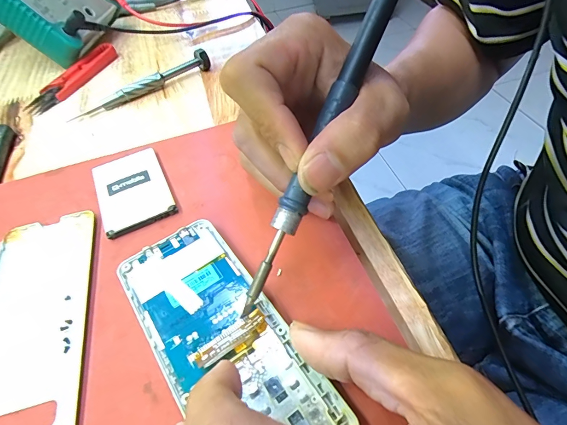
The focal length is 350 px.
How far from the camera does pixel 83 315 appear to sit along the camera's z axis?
162 millimetres

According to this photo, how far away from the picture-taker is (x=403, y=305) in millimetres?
162

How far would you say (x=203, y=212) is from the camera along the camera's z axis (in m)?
0.198

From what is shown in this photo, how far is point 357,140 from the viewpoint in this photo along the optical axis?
0.137 m

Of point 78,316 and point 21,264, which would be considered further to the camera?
point 21,264

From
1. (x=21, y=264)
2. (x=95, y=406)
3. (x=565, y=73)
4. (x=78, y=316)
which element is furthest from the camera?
(x=565, y=73)

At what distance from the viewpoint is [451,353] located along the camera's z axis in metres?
0.146

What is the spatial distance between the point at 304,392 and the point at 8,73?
40.2 cm

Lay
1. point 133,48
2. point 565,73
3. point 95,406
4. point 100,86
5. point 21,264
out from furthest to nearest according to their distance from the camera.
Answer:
point 133,48
point 100,86
point 565,73
point 21,264
point 95,406

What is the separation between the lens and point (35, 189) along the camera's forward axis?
221 mm

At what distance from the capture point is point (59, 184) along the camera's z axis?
0.733 ft

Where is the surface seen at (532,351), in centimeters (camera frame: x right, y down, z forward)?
(19.4, 10.8, 27.0)

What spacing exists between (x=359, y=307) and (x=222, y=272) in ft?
0.212

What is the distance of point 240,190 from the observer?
0.680 ft

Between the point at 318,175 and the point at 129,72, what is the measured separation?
269mm

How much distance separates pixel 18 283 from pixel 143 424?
0.102 m

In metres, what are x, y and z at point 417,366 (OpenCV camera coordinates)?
(0.041, 0.047, 0.107)

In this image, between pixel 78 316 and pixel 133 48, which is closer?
pixel 78 316

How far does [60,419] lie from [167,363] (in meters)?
0.045

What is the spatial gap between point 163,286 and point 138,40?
0.992ft

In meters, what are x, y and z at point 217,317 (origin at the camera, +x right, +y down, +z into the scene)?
(-0.029, 0.046, 0.151)

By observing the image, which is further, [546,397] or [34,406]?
[546,397]

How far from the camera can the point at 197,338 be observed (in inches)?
5.73
